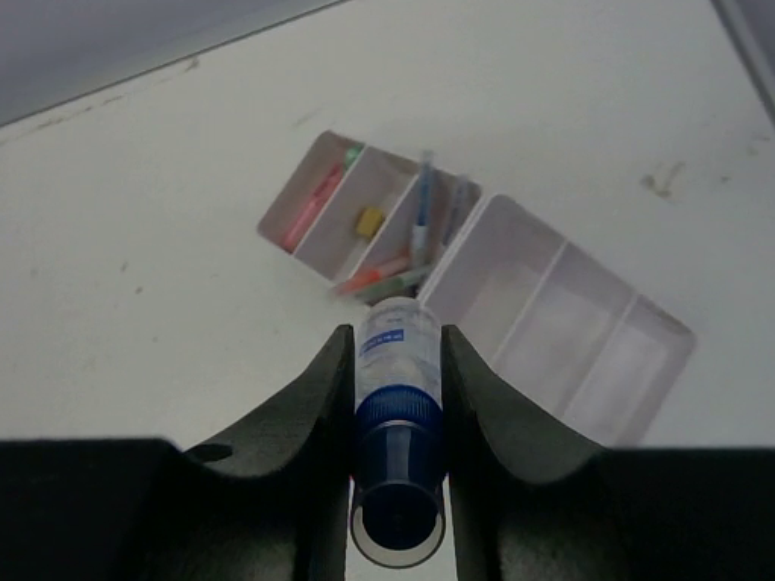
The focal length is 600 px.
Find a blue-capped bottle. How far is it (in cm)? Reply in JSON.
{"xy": [399, 451], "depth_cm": 11.0}
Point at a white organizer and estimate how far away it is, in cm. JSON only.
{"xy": [584, 345], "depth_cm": 43.7}
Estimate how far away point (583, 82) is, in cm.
49.2
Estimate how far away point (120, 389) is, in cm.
49.2
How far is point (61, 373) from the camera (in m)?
0.505
